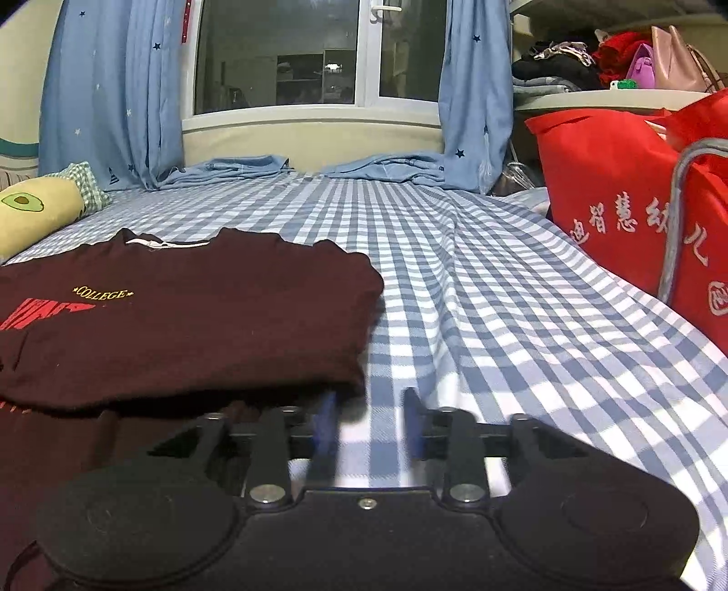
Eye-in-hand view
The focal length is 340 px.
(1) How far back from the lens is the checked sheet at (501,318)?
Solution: ~29.7 cm
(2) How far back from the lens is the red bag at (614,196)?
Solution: ~35.7 cm
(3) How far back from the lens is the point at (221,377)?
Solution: ~15.3 cm
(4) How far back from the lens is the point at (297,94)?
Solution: ~129.9 cm
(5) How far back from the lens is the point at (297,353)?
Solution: ~17.7 cm
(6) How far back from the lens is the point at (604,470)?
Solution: ~5.4 cm
